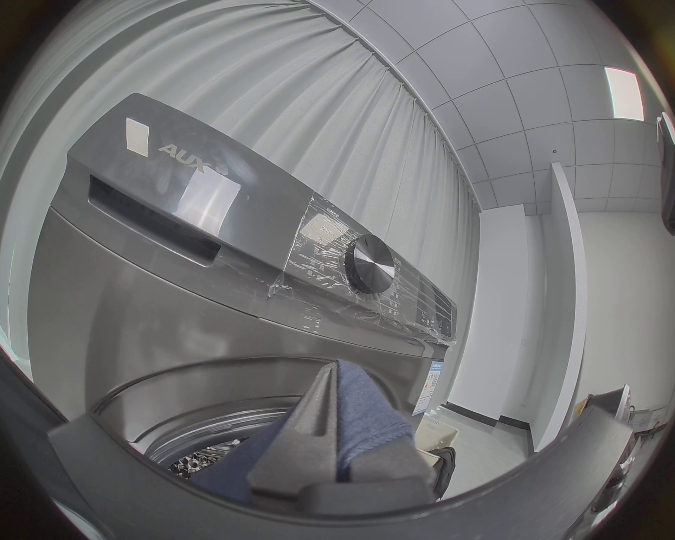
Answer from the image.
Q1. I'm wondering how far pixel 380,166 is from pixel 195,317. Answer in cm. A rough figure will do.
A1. 111 cm.

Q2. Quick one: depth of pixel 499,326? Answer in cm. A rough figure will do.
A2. 168 cm.

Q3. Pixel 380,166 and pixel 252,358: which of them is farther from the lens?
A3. Pixel 380,166.

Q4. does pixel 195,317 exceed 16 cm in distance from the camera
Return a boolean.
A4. False

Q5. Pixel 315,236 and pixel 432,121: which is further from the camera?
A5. Pixel 432,121.

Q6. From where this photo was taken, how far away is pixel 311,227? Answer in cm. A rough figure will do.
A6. 16 cm.

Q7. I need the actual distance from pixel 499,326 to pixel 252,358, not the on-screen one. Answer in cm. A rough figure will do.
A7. 262 cm.

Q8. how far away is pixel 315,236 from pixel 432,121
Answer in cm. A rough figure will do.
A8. 228 cm.

